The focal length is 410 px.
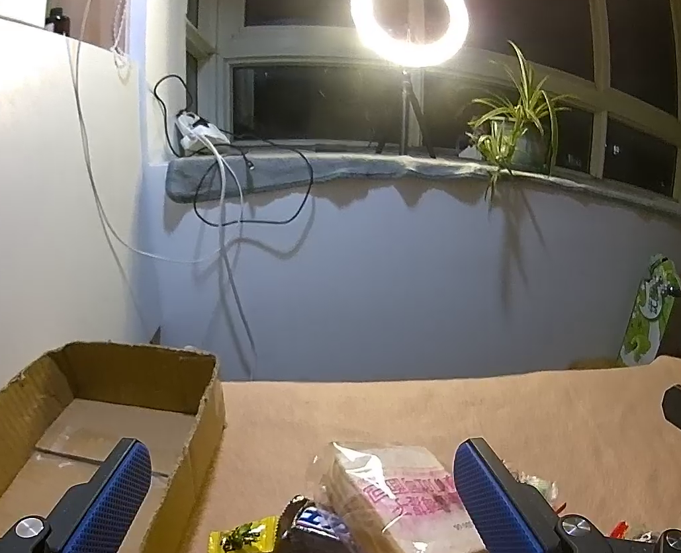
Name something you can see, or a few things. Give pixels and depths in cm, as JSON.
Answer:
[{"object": "open cardboard box", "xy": [45, 472], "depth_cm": 22.6}, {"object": "bagged sandwich bread", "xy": [403, 518], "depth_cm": 17.9}, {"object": "small yellow packet", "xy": [242, 540], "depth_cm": 20.1}]

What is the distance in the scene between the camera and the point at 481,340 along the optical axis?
2.783 feet

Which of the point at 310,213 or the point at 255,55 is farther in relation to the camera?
the point at 255,55

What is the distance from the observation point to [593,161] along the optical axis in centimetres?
153.6

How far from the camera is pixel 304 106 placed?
139.1 cm

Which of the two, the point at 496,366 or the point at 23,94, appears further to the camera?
the point at 496,366

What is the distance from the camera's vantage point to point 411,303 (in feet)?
2.631

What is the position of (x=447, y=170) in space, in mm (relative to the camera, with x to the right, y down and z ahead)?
(197, -197, 721)

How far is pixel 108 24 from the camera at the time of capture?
53.8 centimetres

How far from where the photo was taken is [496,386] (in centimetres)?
38.6

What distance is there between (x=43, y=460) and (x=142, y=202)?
52.3 cm

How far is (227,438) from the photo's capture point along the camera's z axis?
301 mm

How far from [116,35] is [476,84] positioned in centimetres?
124.5

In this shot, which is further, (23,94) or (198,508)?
(23,94)

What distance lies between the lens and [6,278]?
0.288 meters

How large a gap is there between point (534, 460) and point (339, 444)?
178mm

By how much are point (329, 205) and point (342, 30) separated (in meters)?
0.929

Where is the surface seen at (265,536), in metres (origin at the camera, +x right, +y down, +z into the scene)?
(-0.042, 0.153, 0.204)
